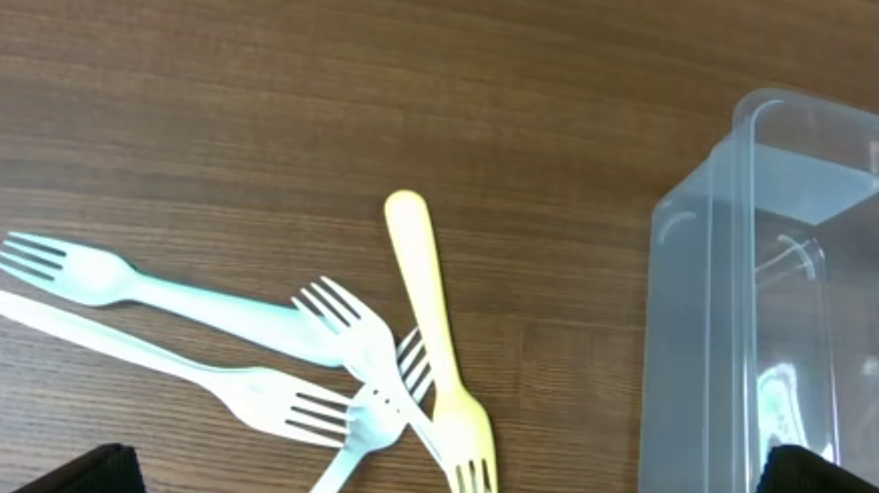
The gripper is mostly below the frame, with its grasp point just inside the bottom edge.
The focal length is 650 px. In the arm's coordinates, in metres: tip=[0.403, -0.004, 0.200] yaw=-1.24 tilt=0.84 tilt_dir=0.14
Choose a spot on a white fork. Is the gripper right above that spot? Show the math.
White fork: pixel (279, 403)
Going straight down, the gripper lands at: (354, 484)
Gap right in the picture ≈ -0.036 m
Gap up in the picture ≈ 0.034 m
Picture right, in the arm's axes = (cos(yaw), sin(yaw)) = (cos(-1.24), sin(-1.24)) = (0.325, -0.946)
Picture up, in the arm's axes = (-sin(yaw), cos(yaw)) = (0.946, 0.325)
Move = gap right * picture right + gap up * picture up = -0.036 * (0.325, -0.946) + 0.034 * (0.946, 0.325) = (0.020, 0.045) m
Target = tip + move = (0.403, -0.004) + (0.020, 0.045) = (0.423, 0.041) m
Length of the move = sqrt(0.020^2 + 0.045^2) = 0.049 m
Lined up (within 0.02 m)? 0.049 >= 0.02, so no
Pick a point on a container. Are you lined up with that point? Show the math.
Container: pixel (841, 343)
Going straight down, the gripper lands at: (354, 484)
Gap right in the picture ≈ 0.271 m
Gap up in the picture ≈ 0.077 m
Picture right, in the arm's axes = (cos(yaw), sin(yaw)) = (cos(-1.24), sin(-1.24)) = (0.325, -0.946)
Picture up, in the arm's axes = (-sin(yaw), cos(yaw)) = (0.946, 0.325)
Move = gap right * picture right + gap up * picture up = 0.271 * (0.325, -0.946) + 0.077 * (0.946, 0.325) = (0.161, -0.231) m
Target = tip + move = (0.403, -0.004) + (0.161, -0.231) = (0.564, -0.235) m
Length of the move = sqrt(0.161^2 + (-0.231)^2) = 0.282 m
Lined up (within 0.02 m)? 0.282 >= 0.02, so no
